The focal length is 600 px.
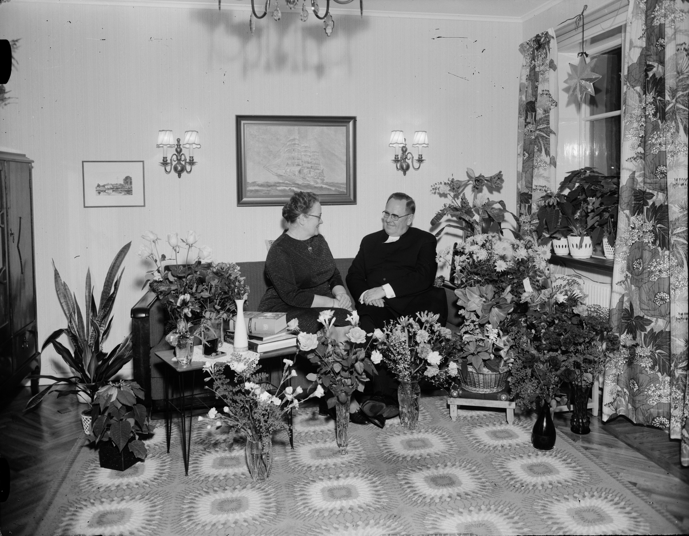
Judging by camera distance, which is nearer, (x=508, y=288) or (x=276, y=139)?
(x=508, y=288)

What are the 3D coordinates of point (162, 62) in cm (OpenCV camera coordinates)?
(-136, -155, 450)

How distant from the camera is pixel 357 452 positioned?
3178mm

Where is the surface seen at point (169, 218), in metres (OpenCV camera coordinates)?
(-1.35, -0.38, 4.62)

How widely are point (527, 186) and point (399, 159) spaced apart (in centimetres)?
105

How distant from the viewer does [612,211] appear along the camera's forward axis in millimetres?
3848

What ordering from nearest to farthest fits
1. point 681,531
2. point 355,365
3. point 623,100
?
point 681,531 → point 355,365 → point 623,100

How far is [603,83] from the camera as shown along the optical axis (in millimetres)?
4387

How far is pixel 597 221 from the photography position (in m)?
3.95

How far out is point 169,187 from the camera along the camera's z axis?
15.1ft

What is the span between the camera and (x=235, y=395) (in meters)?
3.02

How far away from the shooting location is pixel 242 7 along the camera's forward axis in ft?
15.0

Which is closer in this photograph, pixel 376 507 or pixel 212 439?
pixel 376 507

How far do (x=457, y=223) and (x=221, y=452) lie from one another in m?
2.84

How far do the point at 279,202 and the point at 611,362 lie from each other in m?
2.64

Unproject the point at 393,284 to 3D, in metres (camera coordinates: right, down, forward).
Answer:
(0.32, 0.11, 4.01)

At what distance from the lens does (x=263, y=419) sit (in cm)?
269

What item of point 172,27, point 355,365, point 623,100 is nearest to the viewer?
point 355,365

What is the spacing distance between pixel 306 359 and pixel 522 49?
314 centimetres

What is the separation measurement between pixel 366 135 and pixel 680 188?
2.43 m

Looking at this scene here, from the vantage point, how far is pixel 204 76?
4566 mm

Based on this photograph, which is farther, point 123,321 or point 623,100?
point 123,321

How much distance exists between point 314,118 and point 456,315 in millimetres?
1897
